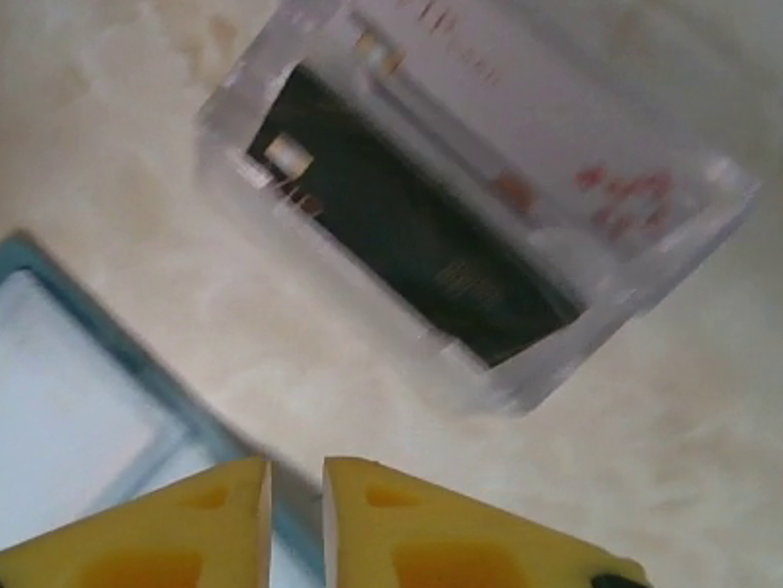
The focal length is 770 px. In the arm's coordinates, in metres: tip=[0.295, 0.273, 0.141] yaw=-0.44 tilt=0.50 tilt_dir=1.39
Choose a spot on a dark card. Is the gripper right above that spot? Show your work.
Dark card: pixel (420, 225)
Going straight down, the gripper lands at: (357, 340)
Offset right in the picture ≈ 0.017 m
Offset up in the picture ≈ 0.034 m
Picture right, in the arm's axes = (cos(yaw), sin(yaw)) = (cos(-0.44), sin(-0.44)) = (0.905, -0.426)
Picture up, in the arm's axes = (-sin(yaw), cos(yaw)) = (0.426, 0.905)
Move = offset right × picture right + offset up × picture up = 0.017 × (0.905, -0.426) + 0.034 × (0.426, 0.905) = (0.030, 0.024) m
New position = tip + move = (0.295, 0.273) + (0.030, 0.024) = (0.325, 0.297) m
Length of the move = √(0.030² + 0.024²) = 0.038 m
Lined up (within 0.02 m)? 0.038 ≥ 0.02, so no
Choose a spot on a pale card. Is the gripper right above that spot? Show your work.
Pale card: pixel (528, 108)
Going straight down, the gripper lands at: (357, 340)
Offset right in the picture ≈ 0.040 m
Offset up in the picture ≈ 0.059 m
Picture right, in the arm's axes = (cos(yaw), sin(yaw)) = (cos(-0.44), sin(-0.44)) = (0.905, -0.426)
Picture up, in the arm's axes = (-sin(yaw), cos(yaw)) = (0.426, 0.905)
Move = offset right × picture right + offset up × picture up = 0.040 × (0.905, -0.426) + 0.059 × (0.426, 0.905) = (0.061, 0.036) m
New position = tip + move = (0.295, 0.273) + (0.061, 0.036) = (0.356, 0.309) m
Length of the move = √(0.061² + 0.036²) = 0.071 m
Lined up (within 0.02 m)? 0.071 ≥ 0.02, so no
